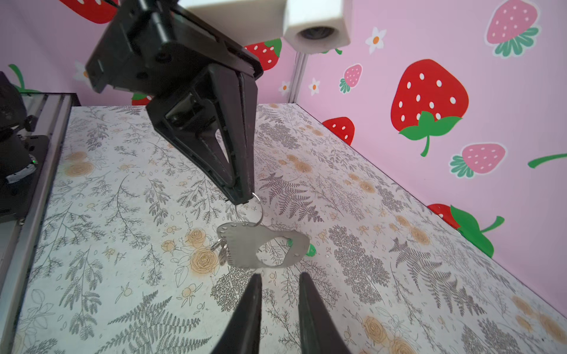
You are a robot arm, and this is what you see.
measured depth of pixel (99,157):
0.391 m.
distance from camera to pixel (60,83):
0.514 m.
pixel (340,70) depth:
0.701 m.
